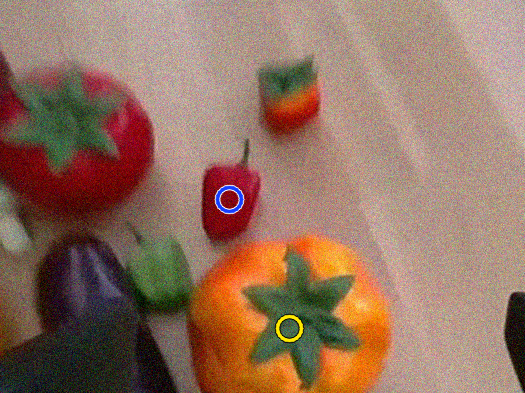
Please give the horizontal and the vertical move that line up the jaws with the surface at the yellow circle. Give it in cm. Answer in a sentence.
0.0 cm left and 4.3 cm down should do it.
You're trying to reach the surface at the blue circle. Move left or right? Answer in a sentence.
For the surface at the blue circle, it's left.
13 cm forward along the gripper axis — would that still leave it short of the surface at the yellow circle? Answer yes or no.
no
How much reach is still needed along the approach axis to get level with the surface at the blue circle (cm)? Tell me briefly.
Roughly 14.2 cm ahead of the tips.
